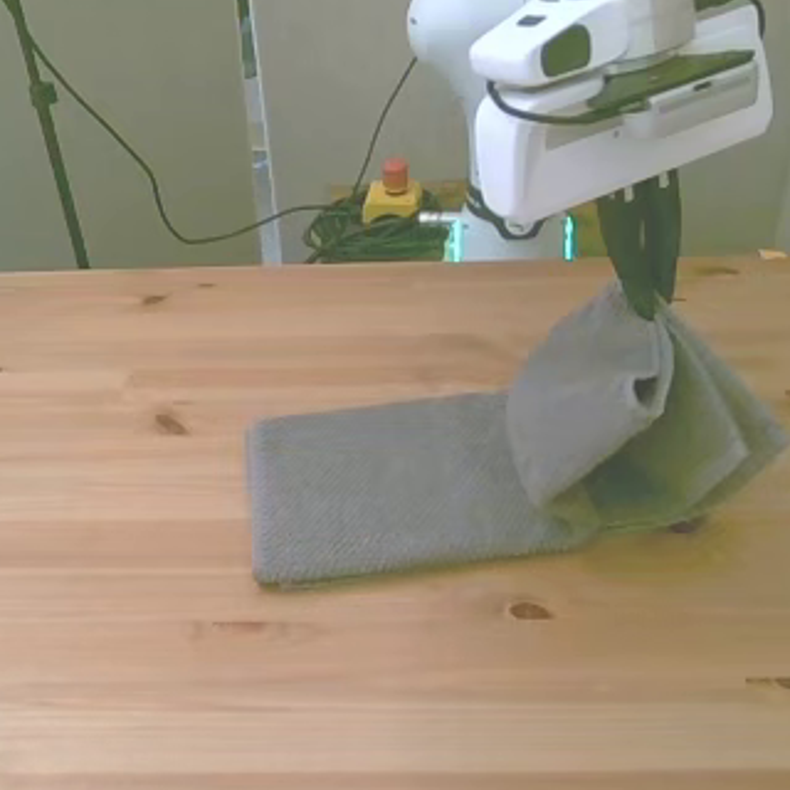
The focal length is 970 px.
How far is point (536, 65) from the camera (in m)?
0.524
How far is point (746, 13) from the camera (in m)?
0.603
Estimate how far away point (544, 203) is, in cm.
56.9
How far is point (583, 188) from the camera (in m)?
0.577
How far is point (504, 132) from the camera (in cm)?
54.6
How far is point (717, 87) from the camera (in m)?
0.594
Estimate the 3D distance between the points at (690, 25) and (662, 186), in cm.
10.2
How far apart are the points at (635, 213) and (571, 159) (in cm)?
6.8
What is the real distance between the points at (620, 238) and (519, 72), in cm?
14.4
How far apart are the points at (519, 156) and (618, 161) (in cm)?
7.3
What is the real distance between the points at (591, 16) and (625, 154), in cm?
9.2
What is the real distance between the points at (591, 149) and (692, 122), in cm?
7.4
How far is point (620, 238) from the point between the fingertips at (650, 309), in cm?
6.4
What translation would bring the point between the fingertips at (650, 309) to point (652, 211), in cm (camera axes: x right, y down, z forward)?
-1.0, -6.1, -3.9
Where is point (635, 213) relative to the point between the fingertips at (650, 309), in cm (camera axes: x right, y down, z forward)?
-2.2, -5.9, -4.4
